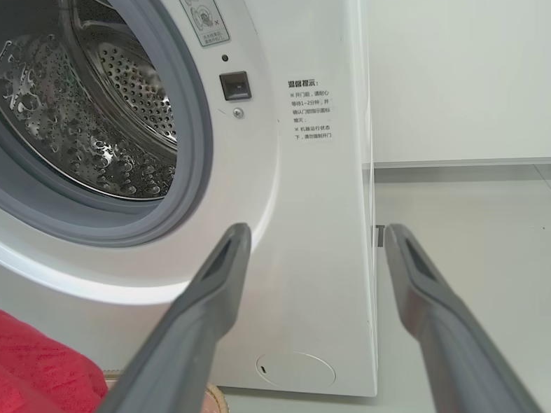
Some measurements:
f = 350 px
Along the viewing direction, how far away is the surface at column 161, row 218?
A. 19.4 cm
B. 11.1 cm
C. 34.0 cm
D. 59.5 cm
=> C
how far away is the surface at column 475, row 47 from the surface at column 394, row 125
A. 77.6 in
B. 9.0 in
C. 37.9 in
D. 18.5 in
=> B
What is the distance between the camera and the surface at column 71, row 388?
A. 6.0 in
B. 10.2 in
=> B
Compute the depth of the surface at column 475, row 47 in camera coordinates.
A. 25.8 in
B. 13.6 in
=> A
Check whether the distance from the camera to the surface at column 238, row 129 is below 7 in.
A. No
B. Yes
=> A
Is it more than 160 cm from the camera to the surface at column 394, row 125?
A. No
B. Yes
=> A
